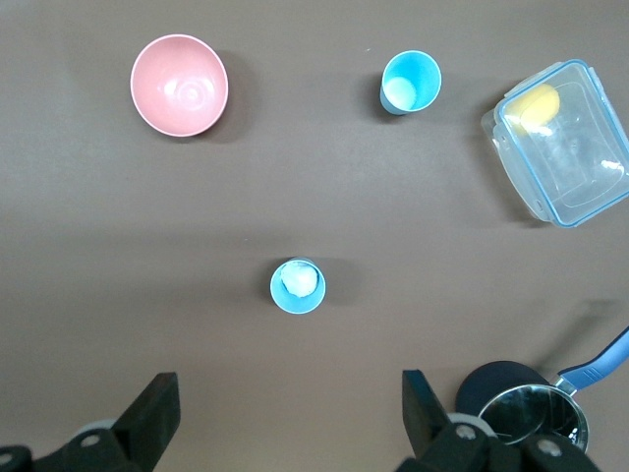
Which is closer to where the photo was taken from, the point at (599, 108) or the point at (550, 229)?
the point at (599, 108)

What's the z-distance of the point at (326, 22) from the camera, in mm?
Roughly 556mm.

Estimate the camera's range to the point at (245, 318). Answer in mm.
I'd estimate 618mm.

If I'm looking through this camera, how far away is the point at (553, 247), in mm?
About 600mm.

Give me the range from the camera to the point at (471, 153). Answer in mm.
I'd say 581mm.

